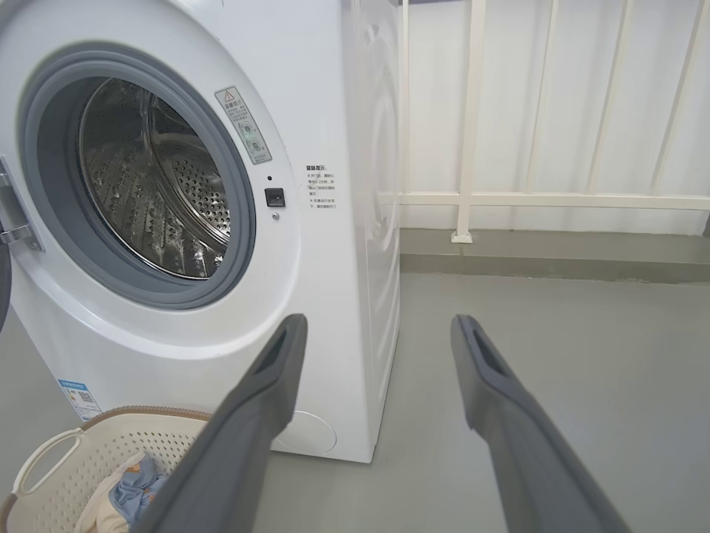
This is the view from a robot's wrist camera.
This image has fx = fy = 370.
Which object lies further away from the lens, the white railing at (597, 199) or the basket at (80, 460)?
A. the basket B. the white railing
B. the white railing
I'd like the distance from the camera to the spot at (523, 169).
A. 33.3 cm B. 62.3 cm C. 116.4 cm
C. 116.4 cm
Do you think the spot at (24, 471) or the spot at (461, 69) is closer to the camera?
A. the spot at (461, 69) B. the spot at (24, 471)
B. the spot at (24, 471)
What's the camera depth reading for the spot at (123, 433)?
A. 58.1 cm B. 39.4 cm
A. 58.1 cm
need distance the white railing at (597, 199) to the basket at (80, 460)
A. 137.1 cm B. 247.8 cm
A. 137.1 cm
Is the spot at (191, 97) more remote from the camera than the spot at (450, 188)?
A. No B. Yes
A. No
